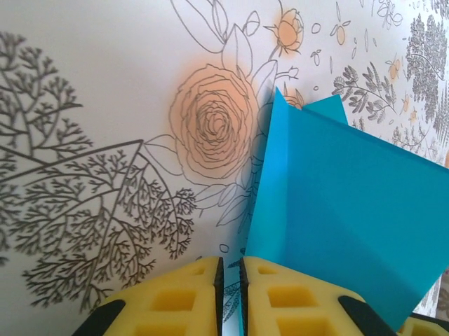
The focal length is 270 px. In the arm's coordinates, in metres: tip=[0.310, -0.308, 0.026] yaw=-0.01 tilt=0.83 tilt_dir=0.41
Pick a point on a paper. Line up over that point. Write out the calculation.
Paper: at (351, 211)
Spot straight below the gripper: (212, 258)
Gap right in the picture ≈ 0.044 m
Gap up in the picture ≈ 0.014 m
Picture right, in the arm's axes = (cos(yaw), sin(yaw)) = (cos(-0.01), sin(-0.01)) = (1.000, -0.010)
Picture up, in the arm's axes = (-sin(yaw), cos(yaw)) = (0.010, 1.000)
Move = gap right · picture right + gap up · picture up = 0.044 · (1.000, -0.010) + 0.014 · (0.010, 1.000) = (0.044, 0.014) m
Goal = tip + move = (0.310, -0.308) + (0.044, 0.014) = (0.354, -0.294) m
Distance to move = √(0.044² + 0.014²) = 0.046 m
Already lined up (within 0.02 m)? 0.046 ≥ 0.02, so no
